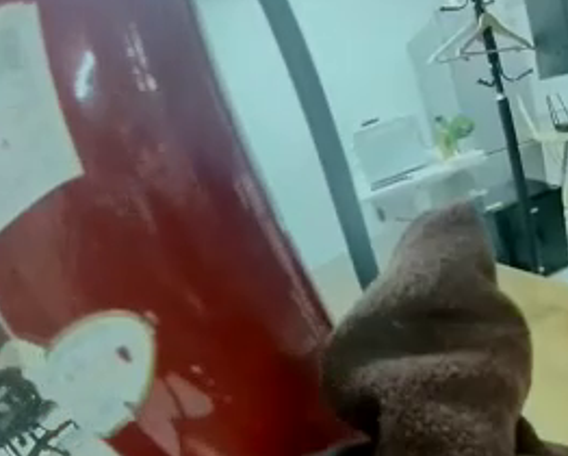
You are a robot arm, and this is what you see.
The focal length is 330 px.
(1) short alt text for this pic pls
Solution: Brown fabric beside a glossy red surface indoors
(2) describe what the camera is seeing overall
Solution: A shiny red surface with a pale cartoon-like shape on it fills the left side, next to a bunched-up brown fabric item. Behind them is a bright room with a black coat stand, a hanger and a green plant on a white table.
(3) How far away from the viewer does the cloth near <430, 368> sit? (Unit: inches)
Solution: about 2.6 inches
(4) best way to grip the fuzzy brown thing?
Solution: pinch a fold of the fabric gently
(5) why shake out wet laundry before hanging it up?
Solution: fewer wrinkles and faster drying
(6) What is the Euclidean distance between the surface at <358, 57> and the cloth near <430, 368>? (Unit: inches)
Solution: about 95.7 inches
